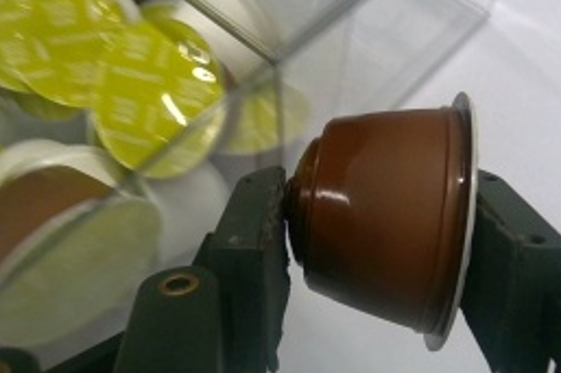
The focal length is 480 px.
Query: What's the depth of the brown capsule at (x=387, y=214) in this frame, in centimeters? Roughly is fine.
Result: 8 cm
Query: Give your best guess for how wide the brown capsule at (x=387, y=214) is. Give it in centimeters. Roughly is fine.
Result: 4 cm
